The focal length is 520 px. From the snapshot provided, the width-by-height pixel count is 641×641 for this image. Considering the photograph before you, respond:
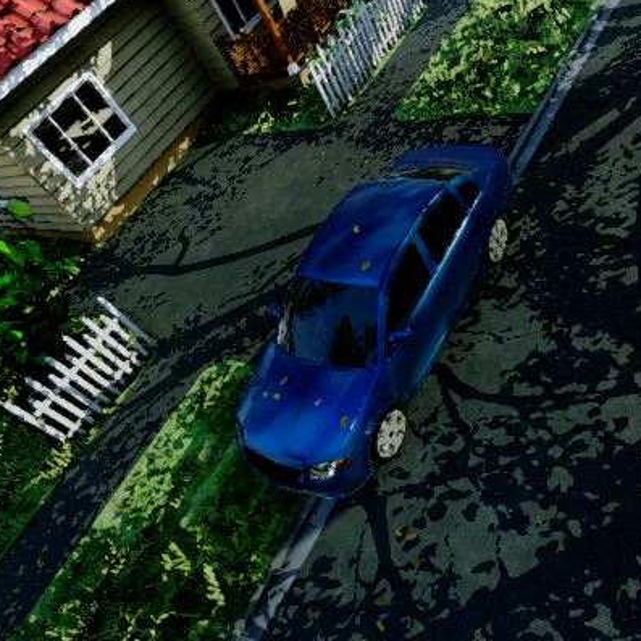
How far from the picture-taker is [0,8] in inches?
425

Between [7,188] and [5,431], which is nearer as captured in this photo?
[5,431]

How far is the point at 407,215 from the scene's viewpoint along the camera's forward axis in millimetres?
5383

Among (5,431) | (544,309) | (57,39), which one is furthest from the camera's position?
(57,39)

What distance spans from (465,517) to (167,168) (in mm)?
11512

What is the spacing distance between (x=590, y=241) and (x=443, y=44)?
6612 millimetres

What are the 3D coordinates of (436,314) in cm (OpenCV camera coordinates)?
(122, -4, 536)

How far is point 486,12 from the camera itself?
1064 cm

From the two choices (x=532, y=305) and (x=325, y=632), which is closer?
(x=325, y=632)

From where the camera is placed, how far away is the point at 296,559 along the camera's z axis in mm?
5017

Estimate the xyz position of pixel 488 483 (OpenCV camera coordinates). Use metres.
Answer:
(1.57, 1.53, 4.57)

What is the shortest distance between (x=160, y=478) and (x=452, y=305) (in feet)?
13.8

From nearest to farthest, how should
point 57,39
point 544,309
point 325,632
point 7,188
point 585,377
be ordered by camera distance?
point 325,632 → point 585,377 → point 544,309 → point 57,39 → point 7,188

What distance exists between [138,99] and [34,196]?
3.15 meters

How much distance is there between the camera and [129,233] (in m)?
11.9

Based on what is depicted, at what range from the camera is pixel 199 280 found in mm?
9327

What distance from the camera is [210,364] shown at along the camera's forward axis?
25.0ft

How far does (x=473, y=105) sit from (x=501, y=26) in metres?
2.50

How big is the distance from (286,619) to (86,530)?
10.9 feet

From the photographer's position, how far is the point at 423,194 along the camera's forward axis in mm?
5559

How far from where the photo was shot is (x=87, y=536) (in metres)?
6.50

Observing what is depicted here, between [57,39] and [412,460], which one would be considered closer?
[412,460]

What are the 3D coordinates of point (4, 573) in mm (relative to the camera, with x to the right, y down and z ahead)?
(-4206, 3411, 6797)
